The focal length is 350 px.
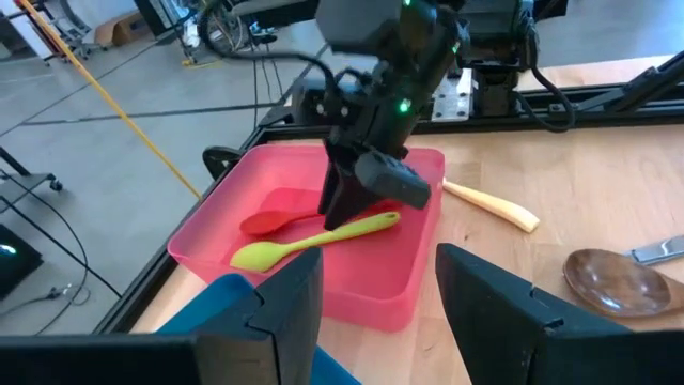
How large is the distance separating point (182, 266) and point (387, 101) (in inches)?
12.38

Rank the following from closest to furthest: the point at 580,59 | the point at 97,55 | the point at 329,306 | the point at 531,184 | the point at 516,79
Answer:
the point at 329,306
the point at 531,184
the point at 516,79
the point at 580,59
the point at 97,55

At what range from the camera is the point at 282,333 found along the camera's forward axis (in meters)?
0.063

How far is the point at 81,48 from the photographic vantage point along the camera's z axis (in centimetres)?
563.4

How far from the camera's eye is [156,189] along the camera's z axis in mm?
2204

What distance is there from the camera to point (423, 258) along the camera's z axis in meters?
0.315

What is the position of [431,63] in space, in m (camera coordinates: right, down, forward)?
(0.066, -0.101, 0.262)

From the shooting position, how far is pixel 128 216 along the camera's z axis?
6.730 feet

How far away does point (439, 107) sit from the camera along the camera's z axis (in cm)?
50.4

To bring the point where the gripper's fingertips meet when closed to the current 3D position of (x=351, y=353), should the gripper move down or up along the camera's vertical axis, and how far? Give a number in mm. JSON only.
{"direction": "down", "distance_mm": 115}

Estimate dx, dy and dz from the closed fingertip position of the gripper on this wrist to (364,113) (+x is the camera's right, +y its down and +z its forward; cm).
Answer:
(0.6, -8.5, 16.9)

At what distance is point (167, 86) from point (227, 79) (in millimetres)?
798

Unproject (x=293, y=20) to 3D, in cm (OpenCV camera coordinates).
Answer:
(-12.5, -42.5, 83.5)

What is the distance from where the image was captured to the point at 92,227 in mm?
2057

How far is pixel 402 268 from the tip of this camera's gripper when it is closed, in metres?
0.244

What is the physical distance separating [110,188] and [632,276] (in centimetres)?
278.3

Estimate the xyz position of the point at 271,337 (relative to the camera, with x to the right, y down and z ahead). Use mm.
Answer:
(-12, 24, 58)

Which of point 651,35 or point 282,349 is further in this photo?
point 651,35

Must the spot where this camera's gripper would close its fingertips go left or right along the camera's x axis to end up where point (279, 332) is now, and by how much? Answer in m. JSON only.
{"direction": "left", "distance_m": 0.022}

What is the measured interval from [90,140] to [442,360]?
3.739 meters

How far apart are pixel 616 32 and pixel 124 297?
310.6 centimetres

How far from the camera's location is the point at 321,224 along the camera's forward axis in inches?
16.24

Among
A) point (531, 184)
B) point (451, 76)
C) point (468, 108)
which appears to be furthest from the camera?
point (451, 76)

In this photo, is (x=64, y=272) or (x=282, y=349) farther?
(x=64, y=272)

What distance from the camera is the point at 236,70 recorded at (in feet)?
11.670

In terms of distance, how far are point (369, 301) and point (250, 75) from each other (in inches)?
136.51

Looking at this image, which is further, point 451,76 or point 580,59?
point 580,59
